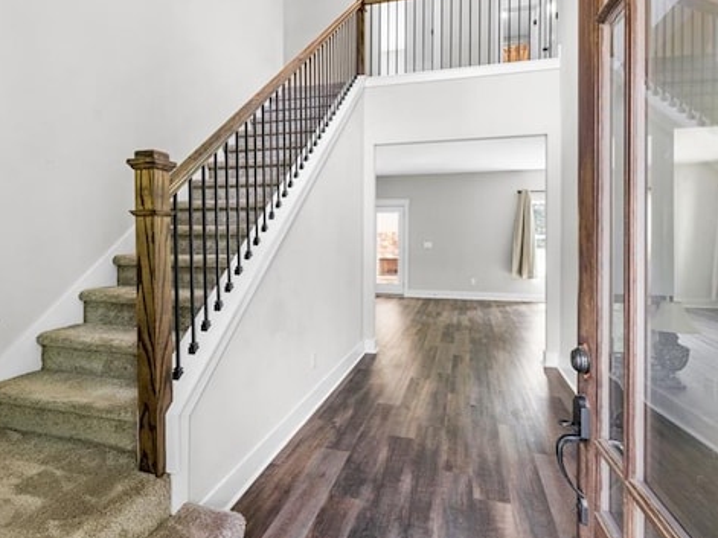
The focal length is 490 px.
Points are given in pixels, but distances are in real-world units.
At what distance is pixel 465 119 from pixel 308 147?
1848 millimetres

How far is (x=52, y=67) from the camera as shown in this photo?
240 centimetres

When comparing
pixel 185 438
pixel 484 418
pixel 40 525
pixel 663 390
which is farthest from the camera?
pixel 484 418

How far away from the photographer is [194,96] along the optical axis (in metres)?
3.61

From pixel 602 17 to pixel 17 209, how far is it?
2468 mm

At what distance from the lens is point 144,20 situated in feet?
9.97

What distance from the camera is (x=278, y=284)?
2659 mm

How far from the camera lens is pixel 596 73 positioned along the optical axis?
1135 millimetres

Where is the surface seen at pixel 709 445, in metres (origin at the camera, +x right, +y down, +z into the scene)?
(0.60, 0.30, 0.85)

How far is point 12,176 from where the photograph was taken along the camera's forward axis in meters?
2.24

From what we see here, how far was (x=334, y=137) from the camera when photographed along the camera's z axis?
3.60 meters

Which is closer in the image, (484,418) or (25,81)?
(25,81)

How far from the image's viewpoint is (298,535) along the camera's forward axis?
1.97 m

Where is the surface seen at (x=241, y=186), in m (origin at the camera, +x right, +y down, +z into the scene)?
(-0.78, -0.55, 3.25)

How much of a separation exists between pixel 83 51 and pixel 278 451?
2.39 metres

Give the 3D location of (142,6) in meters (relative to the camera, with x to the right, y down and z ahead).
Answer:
(-1.36, -1.65, 3.02)

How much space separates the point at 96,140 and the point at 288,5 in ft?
16.9

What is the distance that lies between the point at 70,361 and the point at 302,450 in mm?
1237

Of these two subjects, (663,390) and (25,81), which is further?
(25,81)

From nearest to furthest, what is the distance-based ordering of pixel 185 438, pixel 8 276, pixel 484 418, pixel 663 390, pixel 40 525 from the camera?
pixel 663 390 < pixel 40 525 < pixel 185 438 < pixel 8 276 < pixel 484 418

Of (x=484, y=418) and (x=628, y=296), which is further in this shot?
(x=484, y=418)

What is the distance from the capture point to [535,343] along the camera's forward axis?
17.4 feet

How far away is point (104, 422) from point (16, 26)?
72.6 inches
